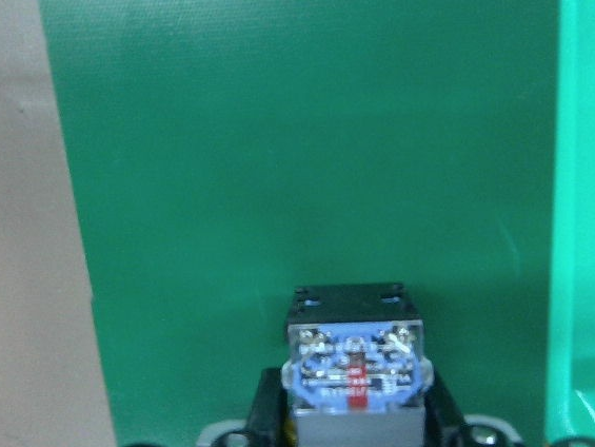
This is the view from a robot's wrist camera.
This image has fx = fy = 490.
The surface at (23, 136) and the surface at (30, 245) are 49 millimetres apart.
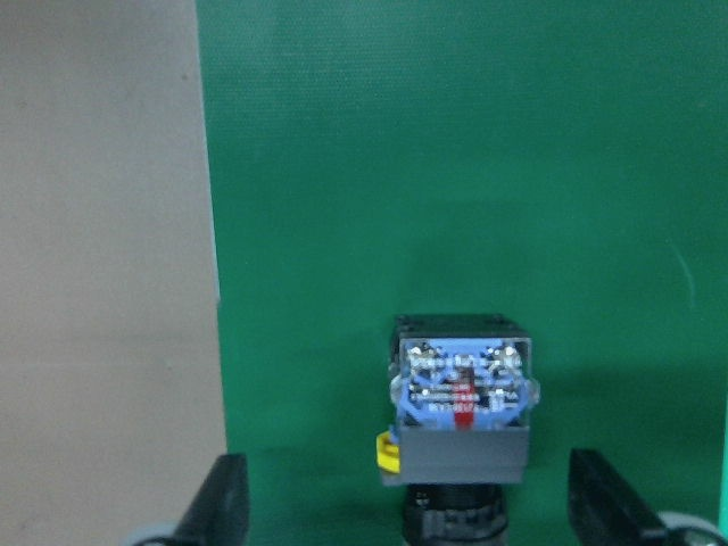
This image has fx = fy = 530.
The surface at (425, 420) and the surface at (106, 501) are 179 millimetres apart.
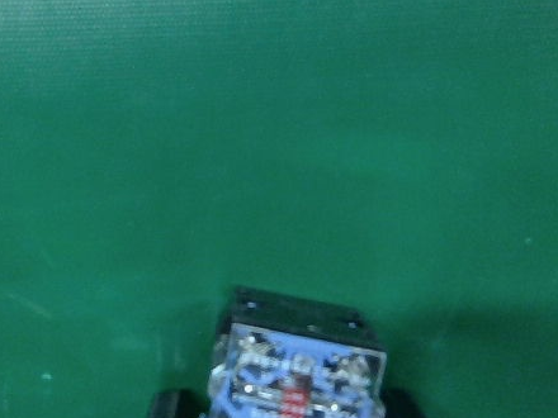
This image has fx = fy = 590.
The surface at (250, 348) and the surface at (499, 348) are 84 millimetres apart.
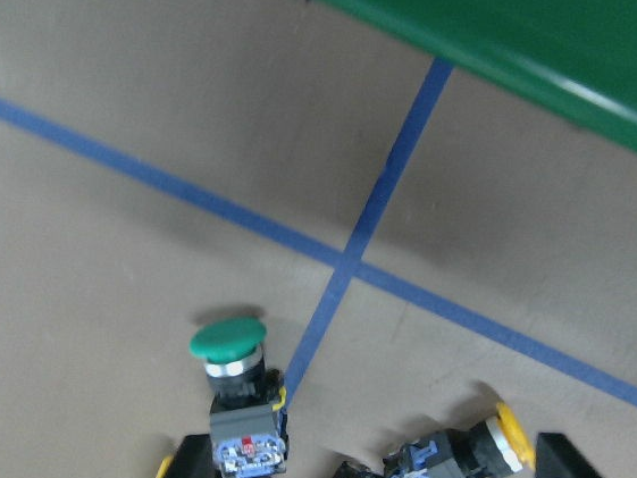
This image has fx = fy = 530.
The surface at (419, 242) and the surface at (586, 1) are 129 millimetres apart.
